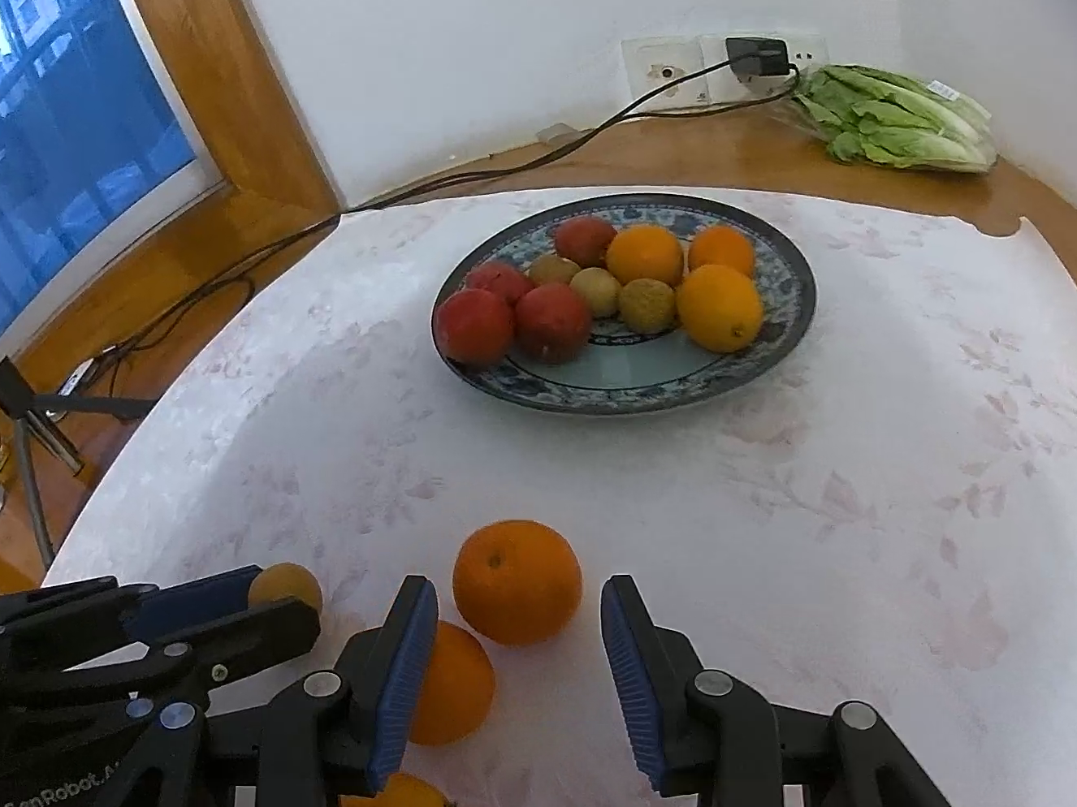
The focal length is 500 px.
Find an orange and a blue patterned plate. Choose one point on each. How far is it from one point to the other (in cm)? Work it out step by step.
Orange: pixel (518, 584), depth ≈ 12.6 cm
Blue patterned plate: pixel (626, 371), depth ≈ 19.3 cm
Difference across the image ≈ 7.9 cm
Depth difference = 19.3 − 12.6 = 6.7 cm
Total distance = √(difference across the image² + depth difference²) = √(7.9² + 6.7²) = 10.4 cm
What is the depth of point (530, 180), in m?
0.378
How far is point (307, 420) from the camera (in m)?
0.234
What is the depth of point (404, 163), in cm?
44.5
